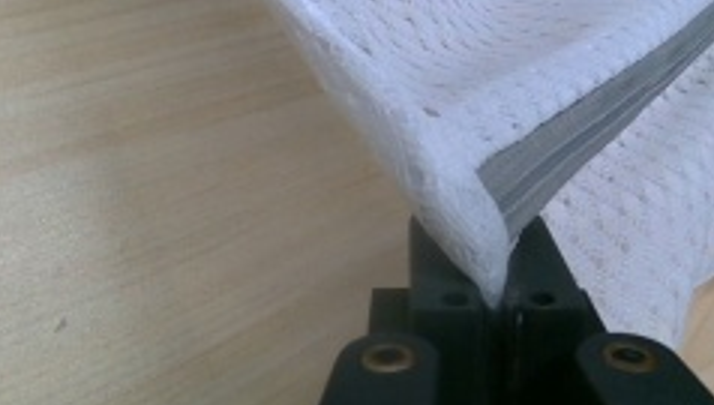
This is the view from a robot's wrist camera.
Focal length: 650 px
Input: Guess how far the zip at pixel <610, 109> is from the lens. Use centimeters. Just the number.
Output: 15.9
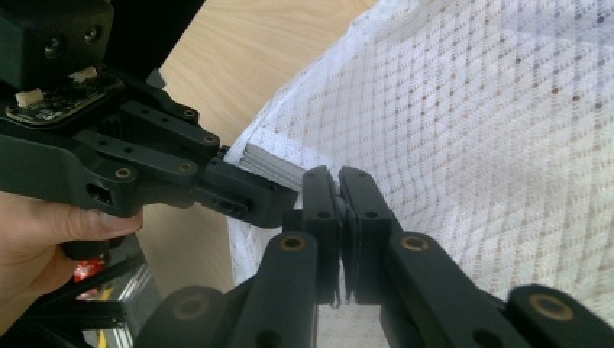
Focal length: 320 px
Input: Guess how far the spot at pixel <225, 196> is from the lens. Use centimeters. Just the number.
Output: 11.2
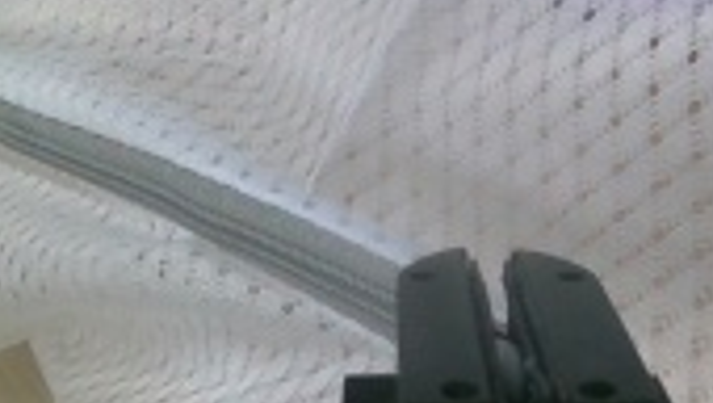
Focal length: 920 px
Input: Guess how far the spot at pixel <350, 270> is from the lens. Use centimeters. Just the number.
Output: 13.5
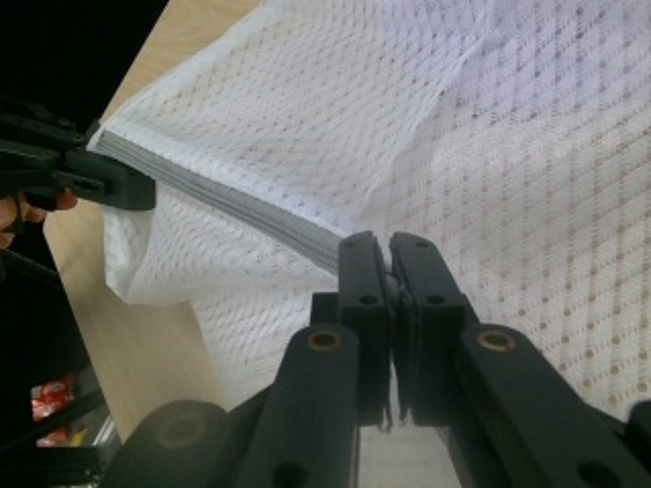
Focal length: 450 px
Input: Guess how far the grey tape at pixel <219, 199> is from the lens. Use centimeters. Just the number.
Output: 16.6
